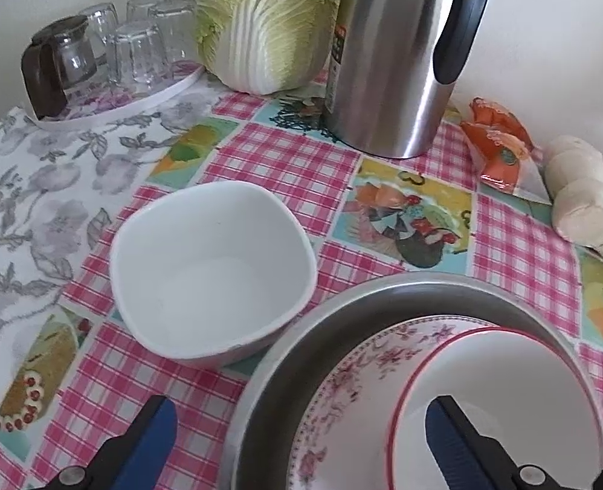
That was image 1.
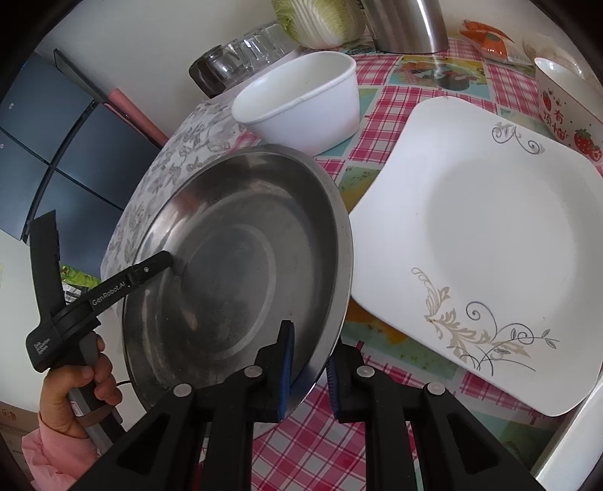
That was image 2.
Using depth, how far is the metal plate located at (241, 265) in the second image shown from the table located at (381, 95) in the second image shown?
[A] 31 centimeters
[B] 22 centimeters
B
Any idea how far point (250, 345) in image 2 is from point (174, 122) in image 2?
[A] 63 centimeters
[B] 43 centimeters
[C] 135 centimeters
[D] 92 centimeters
C
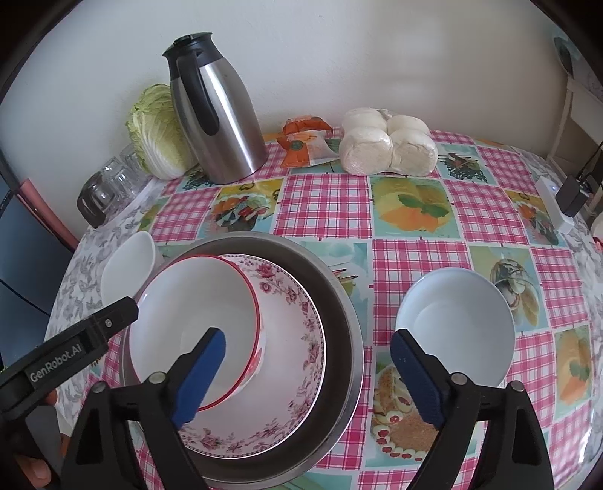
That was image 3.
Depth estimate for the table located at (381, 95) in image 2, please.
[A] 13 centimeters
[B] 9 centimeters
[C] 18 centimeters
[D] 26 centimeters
C
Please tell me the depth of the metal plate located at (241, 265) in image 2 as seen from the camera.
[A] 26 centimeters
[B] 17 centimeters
B
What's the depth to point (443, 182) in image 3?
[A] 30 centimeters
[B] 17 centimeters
A
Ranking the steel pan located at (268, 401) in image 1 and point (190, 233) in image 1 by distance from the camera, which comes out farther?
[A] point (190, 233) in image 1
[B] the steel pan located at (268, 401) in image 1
A
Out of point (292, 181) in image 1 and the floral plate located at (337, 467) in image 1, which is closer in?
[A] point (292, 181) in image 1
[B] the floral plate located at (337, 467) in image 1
B
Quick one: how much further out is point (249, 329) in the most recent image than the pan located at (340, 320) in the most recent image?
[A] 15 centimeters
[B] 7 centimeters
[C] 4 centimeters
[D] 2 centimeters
C
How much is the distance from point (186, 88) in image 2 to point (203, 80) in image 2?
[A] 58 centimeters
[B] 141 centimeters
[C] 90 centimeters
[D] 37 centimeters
A
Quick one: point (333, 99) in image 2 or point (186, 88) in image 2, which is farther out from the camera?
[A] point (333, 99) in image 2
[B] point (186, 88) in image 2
B
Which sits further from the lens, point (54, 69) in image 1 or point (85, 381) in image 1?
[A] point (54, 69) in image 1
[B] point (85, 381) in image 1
A
